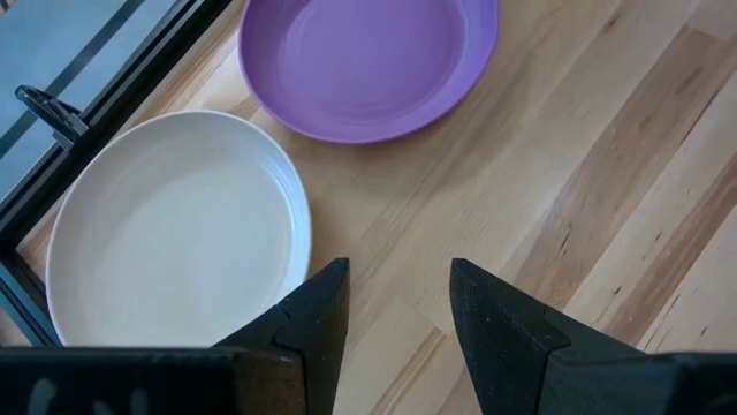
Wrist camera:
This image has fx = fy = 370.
Query: Locate a cream plate and estimate the distance from the camera (centimetres).
Result: (173, 231), 28.9 cm
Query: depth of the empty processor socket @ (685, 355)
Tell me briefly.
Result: There isn't an empty processor socket in this view.
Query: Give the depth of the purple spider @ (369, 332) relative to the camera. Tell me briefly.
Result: I don't see any purple spider in this image.
Query: Need to know if point (161, 68) is further from the camera than point (519, 137). Write 1 for yes and 0 for no.
Result: 1
Query: Point (715, 153) — depth? Tell me briefly.
Result: Point (715, 153) appears at a camera distance of 24.1 cm.
